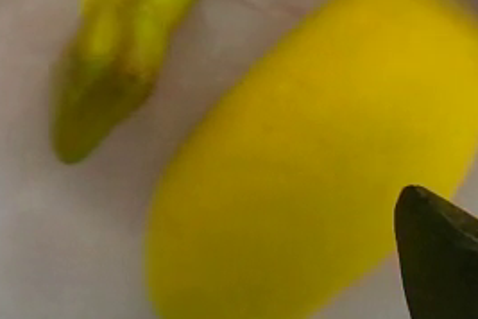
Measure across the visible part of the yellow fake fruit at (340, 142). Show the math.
Physical size ≈ 12.6 cm
Endpoints: (160, 313), (473, 16)
Size in the image = √((473 - 160)² + (313 - 16)²) = 431 px
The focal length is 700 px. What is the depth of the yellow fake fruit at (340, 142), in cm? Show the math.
Depth = focal length · physical size / size in the image = 700 · 12.6 / 431 = 20.5 cm
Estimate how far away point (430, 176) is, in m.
0.196
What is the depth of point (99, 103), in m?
0.202
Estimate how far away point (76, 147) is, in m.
0.211
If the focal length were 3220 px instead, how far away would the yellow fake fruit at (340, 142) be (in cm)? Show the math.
Depth = focal length · physical size / size in the image = 3220 · 12.6 / 431 = 94.1 cm
